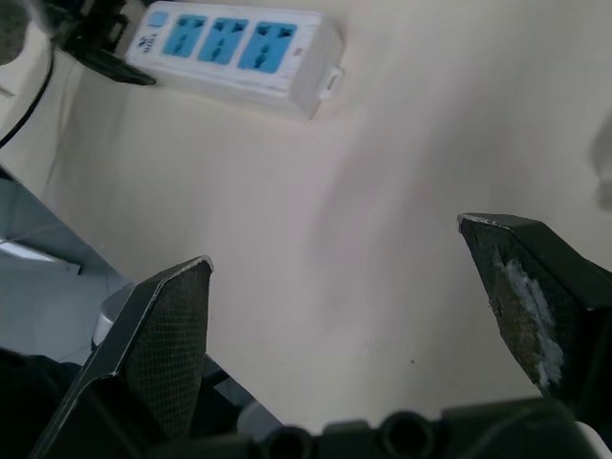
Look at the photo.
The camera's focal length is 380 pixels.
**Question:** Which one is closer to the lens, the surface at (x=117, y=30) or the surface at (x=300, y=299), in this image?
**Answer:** The surface at (x=300, y=299)

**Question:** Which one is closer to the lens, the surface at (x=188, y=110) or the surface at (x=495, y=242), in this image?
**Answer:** The surface at (x=495, y=242)

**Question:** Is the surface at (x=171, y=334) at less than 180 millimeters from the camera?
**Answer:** Yes

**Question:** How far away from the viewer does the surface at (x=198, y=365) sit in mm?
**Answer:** 84 millimeters

